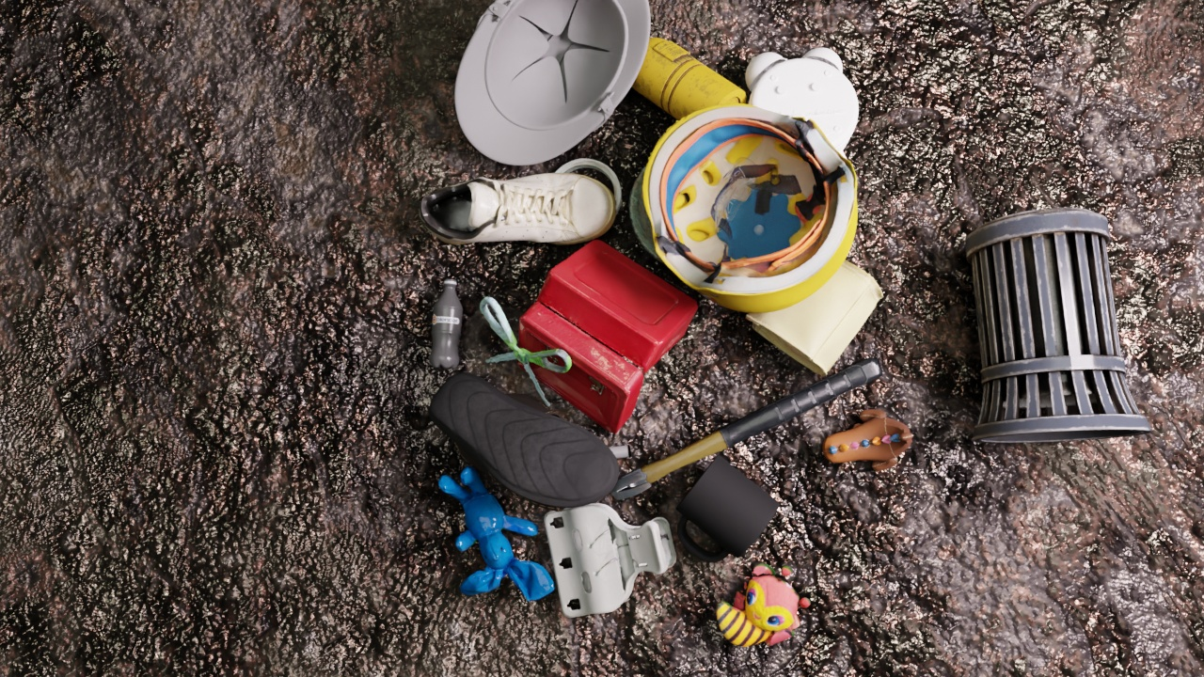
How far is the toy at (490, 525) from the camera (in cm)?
100.6
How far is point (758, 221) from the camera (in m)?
0.87
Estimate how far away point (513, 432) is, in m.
0.96
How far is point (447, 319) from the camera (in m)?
1.04
